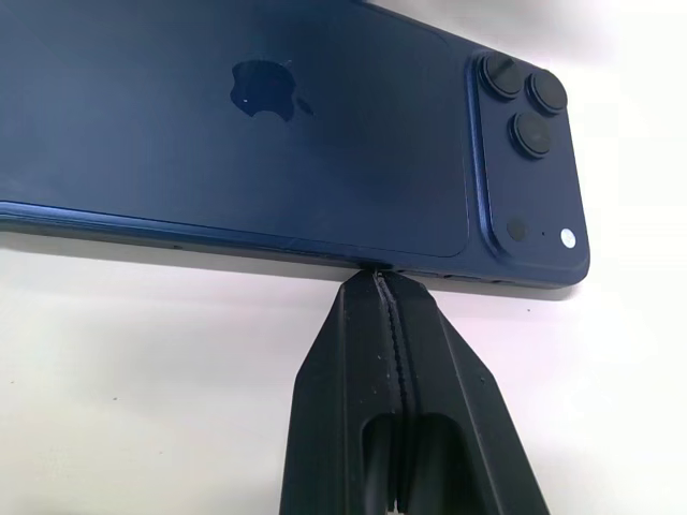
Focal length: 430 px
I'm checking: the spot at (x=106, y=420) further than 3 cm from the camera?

Yes.

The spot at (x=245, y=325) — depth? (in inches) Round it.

~4 in.

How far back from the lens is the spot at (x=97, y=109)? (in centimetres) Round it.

~8 cm.

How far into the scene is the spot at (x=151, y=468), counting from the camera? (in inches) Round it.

~3 in.

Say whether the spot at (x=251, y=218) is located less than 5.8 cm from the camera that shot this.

No.

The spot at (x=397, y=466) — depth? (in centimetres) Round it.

~6 cm.

